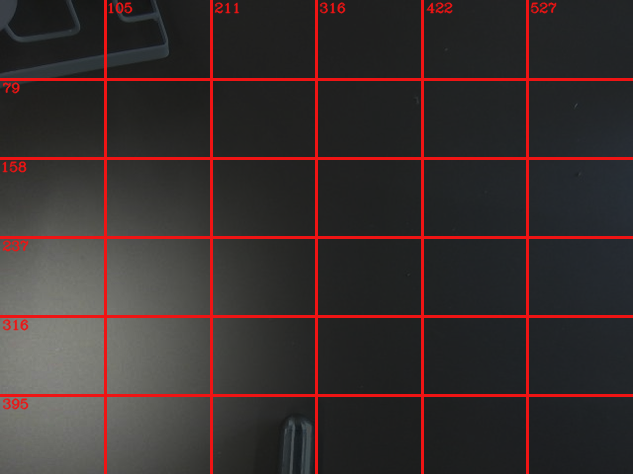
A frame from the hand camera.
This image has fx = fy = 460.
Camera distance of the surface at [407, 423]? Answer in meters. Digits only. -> 0.348
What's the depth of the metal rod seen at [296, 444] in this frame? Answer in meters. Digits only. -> 0.320
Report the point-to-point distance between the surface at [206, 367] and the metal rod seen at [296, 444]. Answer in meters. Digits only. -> 0.083
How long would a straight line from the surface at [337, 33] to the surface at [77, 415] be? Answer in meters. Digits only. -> 0.352
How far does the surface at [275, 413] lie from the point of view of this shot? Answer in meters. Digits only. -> 0.323
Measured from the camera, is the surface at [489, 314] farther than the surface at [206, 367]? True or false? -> True.
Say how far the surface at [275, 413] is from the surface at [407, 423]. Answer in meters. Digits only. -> 0.102
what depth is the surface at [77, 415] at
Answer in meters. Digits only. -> 0.291
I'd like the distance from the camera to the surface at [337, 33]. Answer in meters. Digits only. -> 0.396
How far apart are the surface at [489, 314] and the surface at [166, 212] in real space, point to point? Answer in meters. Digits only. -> 0.270
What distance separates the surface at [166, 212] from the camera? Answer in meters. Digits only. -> 0.329
